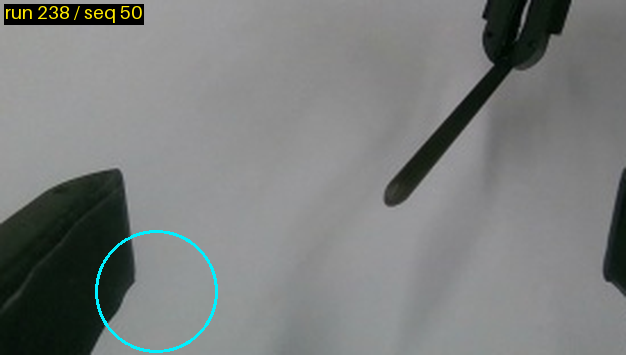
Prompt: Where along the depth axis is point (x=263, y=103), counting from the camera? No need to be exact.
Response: 284 millimetres

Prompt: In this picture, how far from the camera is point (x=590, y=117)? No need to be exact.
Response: 294 millimetres

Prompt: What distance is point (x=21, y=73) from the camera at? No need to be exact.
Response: 292 millimetres

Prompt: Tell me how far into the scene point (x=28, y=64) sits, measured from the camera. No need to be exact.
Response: 299 millimetres

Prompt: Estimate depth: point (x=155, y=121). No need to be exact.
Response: 267 millimetres

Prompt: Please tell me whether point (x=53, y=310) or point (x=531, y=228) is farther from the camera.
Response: point (x=531, y=228)

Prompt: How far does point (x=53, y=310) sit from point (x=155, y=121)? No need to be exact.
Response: 211 millimetres

